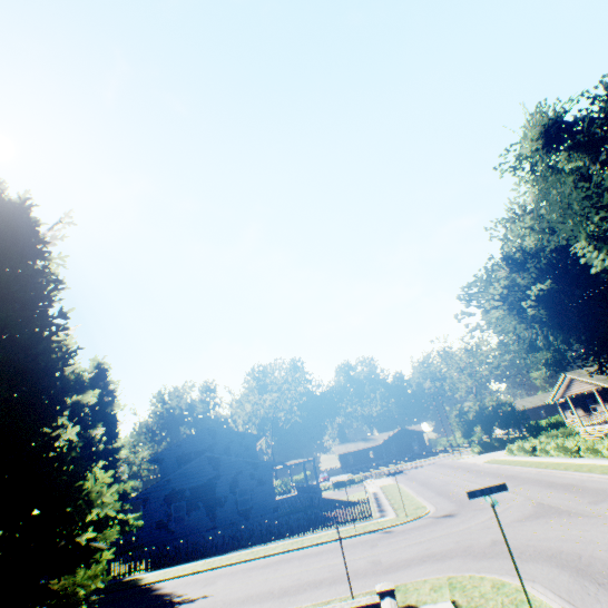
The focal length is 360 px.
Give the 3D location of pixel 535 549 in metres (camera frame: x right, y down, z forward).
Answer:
(7.39, 7.86, 11.30)

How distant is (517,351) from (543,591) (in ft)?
82.5

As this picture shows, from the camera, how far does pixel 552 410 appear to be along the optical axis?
7709cm

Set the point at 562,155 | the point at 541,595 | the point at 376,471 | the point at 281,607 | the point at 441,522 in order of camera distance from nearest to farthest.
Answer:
the point at 541,595, the point at 281,607, the point at 441,522, the point at 562,155, the point at 376,471

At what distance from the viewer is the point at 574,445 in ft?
86.8

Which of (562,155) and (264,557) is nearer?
(264,557)

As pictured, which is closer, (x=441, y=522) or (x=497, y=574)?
(x=497, y=574)

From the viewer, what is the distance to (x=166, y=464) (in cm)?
3779

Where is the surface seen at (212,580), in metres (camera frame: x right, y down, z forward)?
(-4.41, 13.35, 17.21)

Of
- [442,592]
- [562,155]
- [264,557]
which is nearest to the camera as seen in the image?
[442,592]

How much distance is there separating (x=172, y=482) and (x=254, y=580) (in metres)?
15.8

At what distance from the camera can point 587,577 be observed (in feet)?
28.9

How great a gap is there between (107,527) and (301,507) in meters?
20.1

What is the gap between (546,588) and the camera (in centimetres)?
874

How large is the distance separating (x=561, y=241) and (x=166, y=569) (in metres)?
30.1

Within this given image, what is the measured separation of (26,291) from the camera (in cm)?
1212

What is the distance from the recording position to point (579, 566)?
945cm

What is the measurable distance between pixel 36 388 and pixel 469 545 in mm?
15775

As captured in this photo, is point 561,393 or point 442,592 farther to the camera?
point 561,393

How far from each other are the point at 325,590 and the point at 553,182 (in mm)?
26450

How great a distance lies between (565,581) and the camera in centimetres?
884

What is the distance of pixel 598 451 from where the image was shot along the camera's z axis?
2381 cm

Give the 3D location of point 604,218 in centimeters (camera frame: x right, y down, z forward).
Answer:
(1360, -384, 1599)
